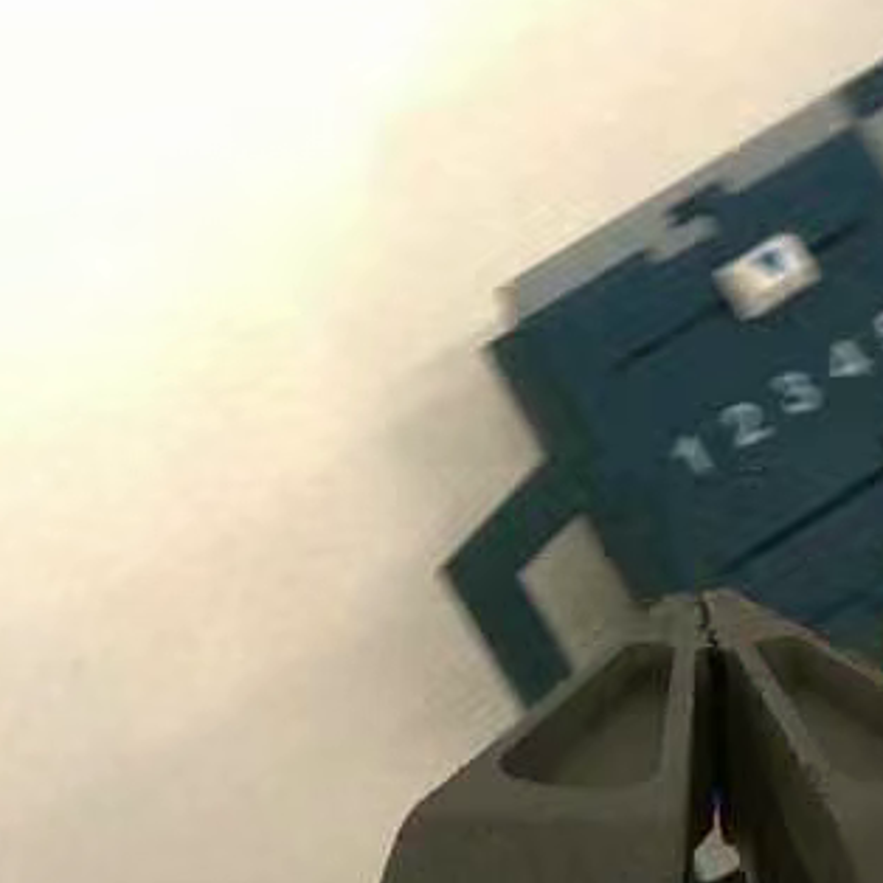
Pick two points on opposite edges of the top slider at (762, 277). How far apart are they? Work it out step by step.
Physical size ≈ 2.3 cm
Endpoints: (727, 299), (809, 250)
Size in pixels = √((809 − 727)² + (299 − 250)²) = 96 px
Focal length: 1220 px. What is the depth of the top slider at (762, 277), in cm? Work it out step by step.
Distance from the camera = focal length × physical size ÷ size in pixels = 1220 × 2.3 ÷ 96 = 29.2 cm
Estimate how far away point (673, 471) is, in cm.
29.9
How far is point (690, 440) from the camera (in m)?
0.300
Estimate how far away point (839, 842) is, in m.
0.083
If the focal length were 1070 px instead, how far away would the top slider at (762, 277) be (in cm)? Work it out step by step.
Distance from the camera = focal length × physical size ÷ size in pixels = 1070 × 2.3 ÷ 96 = 25.6 cm
